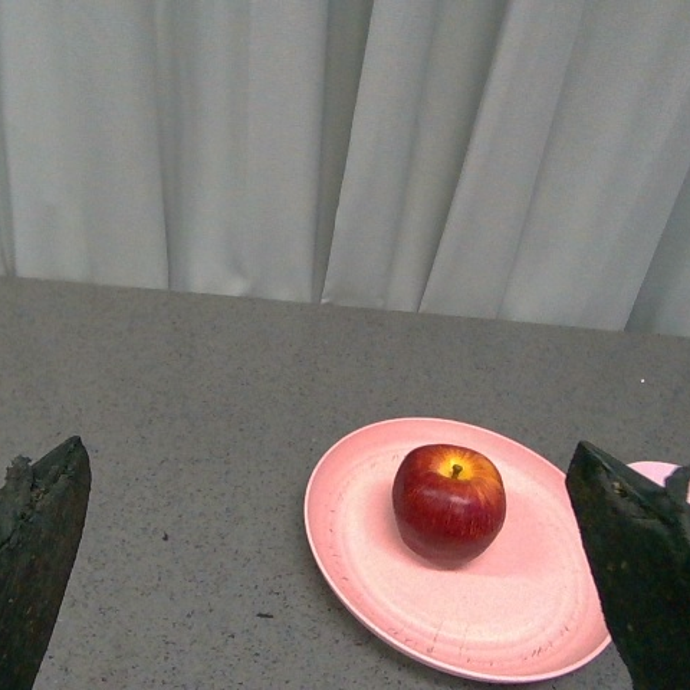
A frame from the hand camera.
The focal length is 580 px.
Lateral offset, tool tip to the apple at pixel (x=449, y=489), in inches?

right 4.3

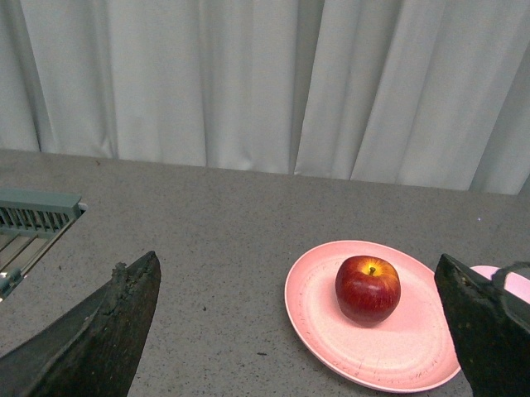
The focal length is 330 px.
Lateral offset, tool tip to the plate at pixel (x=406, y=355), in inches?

right 6.1

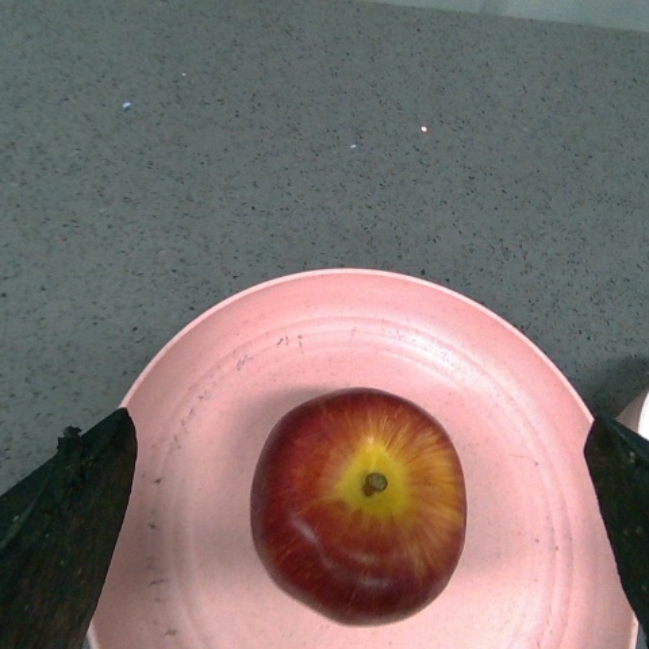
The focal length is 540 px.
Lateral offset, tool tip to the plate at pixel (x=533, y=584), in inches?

right 3.5

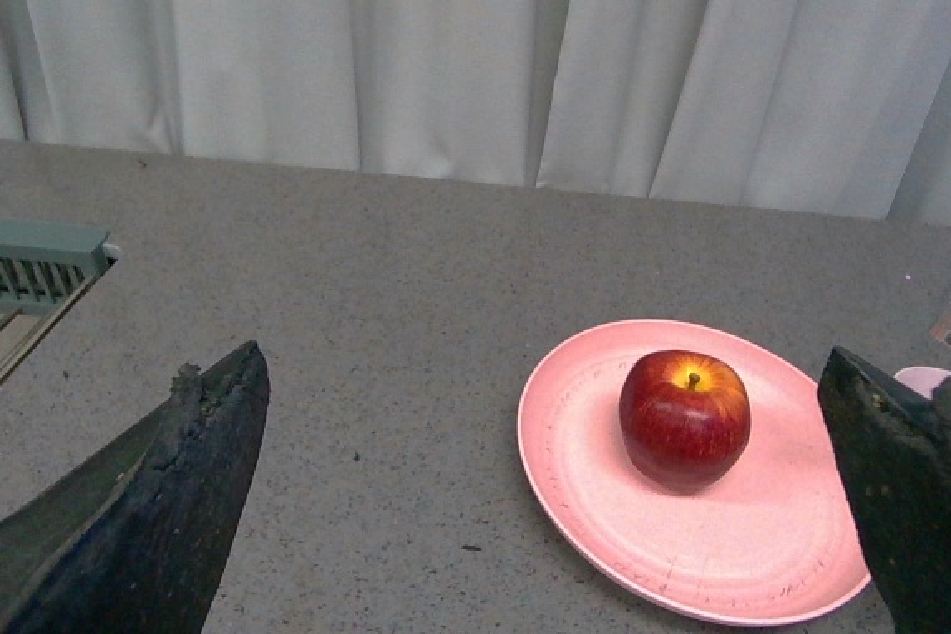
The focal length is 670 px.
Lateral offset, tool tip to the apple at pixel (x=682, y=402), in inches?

right 4.3

